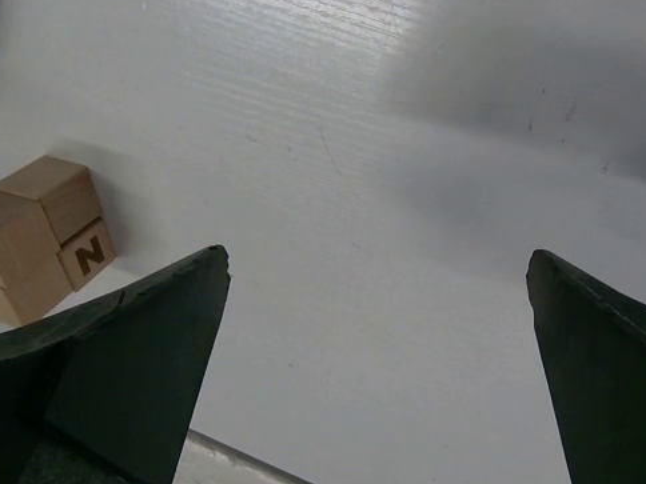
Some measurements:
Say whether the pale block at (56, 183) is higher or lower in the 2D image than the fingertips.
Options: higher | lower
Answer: higher
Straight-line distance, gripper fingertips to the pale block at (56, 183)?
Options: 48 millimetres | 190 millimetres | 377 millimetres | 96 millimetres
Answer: 190 millimetres
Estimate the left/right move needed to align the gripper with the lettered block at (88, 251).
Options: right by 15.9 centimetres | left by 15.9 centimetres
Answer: left by 15.9 centimetres
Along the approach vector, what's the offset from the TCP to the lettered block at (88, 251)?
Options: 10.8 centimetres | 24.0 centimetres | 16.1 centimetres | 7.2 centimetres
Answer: 7.2 centimetres
